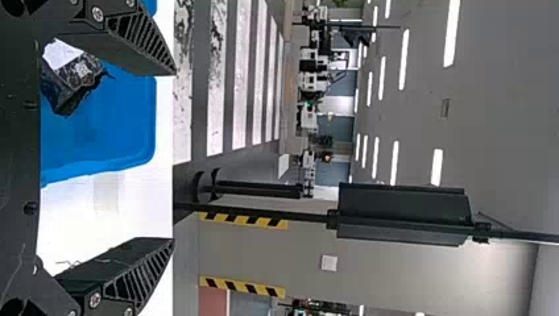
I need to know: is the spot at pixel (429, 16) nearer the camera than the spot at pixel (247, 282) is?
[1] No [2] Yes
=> [1]
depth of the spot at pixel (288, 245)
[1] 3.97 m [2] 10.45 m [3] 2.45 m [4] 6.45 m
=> [3]
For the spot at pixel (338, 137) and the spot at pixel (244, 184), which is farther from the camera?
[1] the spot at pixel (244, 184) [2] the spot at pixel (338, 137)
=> [2]
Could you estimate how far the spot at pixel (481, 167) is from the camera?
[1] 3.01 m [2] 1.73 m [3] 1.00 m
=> [1]
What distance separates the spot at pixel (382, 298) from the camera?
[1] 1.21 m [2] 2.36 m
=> [2]
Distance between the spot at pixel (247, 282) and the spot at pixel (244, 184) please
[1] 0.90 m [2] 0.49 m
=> [1]
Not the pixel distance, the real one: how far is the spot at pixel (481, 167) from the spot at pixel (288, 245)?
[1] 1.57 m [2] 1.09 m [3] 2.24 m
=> [3]
